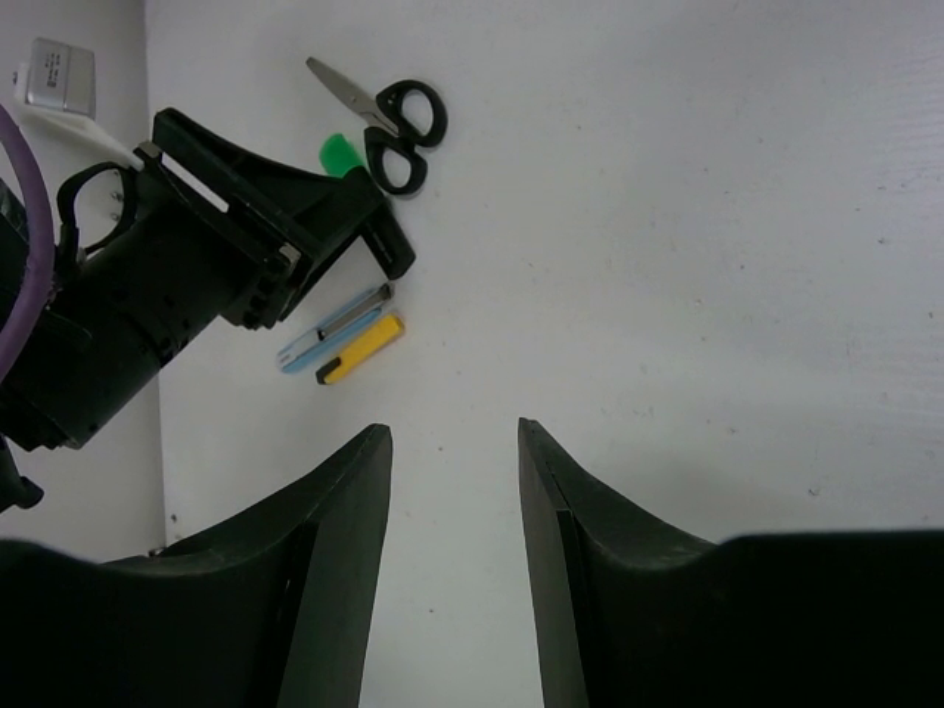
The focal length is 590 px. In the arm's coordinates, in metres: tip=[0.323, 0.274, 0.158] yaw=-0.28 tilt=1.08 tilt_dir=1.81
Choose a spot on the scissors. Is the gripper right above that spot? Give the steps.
Scissors: pixel (391, 132)
Going straight down, the gripper lands at: (678, 400)
Error right in the picture ≈ -0.166 m
Error up in the picture ≈ 0.154 m
Picture right, in the arm's axes = (cos(yaw), sin(yaw)) = (cos(-0.28), sin(-0.28)) = (0.961, -0.276)
Picture up, in the arm's axes = (-sin(yaw), cos(yaw)) = (0.276, 0.961)
Move = error right × picture right + error up × picture up = -0.166 × (0.961, -0.276) + 0.154 × (0.276, 0.961) = (-0.117, 0.194) m
New position = tip + move = (0.323, 0.274) + (-0.117, 0.194) = (0.206, 0.468) m
Distance to move = √((-0.117)² + 0.194²) = 0.227 m
Lined up (within 0.02 m)? 0.227 ≥ 0.02, so no
